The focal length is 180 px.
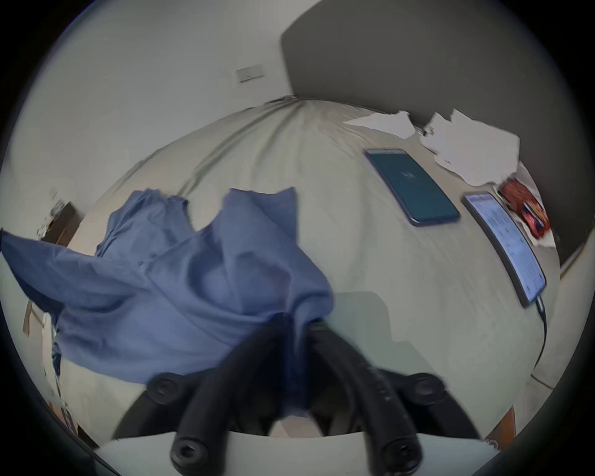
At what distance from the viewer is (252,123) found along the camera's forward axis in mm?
540

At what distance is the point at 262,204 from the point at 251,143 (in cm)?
26.5

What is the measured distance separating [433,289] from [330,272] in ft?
0.308

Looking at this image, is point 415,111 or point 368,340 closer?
point 368,340

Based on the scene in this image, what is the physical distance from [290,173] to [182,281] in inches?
7.93

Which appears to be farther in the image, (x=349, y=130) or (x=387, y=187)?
(x=349, y=130)

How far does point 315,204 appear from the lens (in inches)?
7.81

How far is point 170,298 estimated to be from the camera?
0.471 feet

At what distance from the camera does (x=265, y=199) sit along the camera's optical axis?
0.671ft

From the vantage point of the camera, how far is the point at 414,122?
0.317m

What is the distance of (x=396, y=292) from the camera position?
125mm

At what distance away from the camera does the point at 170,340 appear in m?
0.121

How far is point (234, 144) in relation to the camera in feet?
1.308

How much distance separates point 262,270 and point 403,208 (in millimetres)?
163

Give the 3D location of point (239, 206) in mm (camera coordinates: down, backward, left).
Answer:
(-35, -187, 64)

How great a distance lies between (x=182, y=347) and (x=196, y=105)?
1.332 meters

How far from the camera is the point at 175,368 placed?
0.104m

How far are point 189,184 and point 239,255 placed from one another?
10.18 inches

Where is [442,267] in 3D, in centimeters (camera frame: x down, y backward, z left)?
(2.7, -12.7, -13.4)

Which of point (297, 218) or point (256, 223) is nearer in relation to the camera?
point (256, 223)

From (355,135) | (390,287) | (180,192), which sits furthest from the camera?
(355,135)

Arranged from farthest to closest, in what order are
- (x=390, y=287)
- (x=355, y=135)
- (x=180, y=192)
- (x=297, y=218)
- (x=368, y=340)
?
1. (x=355, y=135)
2. (x=180, y=192)
3. (x=297, y=218)
4. (x=390, y=287)
5. (x=368, y=340)

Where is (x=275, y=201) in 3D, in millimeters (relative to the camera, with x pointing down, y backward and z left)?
(-43, -203, 26)
